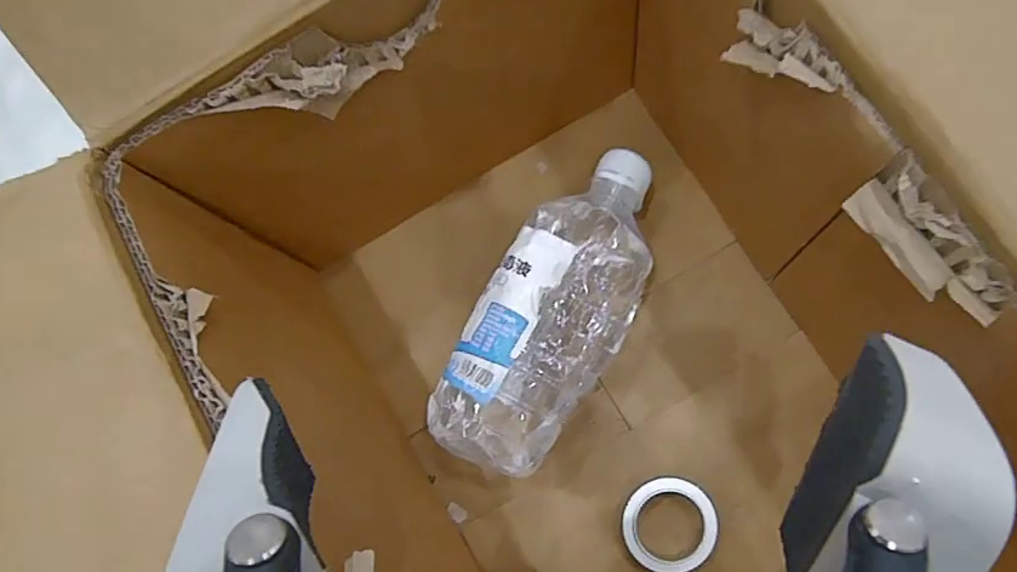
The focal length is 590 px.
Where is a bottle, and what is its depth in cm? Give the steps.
Position in the image: (553, 313)
Endpoints: (471, 459), (643, 159)
Size in pixels = √((643 − 471)² + (459 − 159)²) = 346 px
Real size ≈ 17.7 cm
Distance from the camera = focal length × real size ÷ size in pixels = 590 × 17.7 ÷ 346 = 30.2 cm
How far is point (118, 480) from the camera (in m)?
0.176
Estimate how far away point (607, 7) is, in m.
0.278
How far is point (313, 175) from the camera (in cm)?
27.3
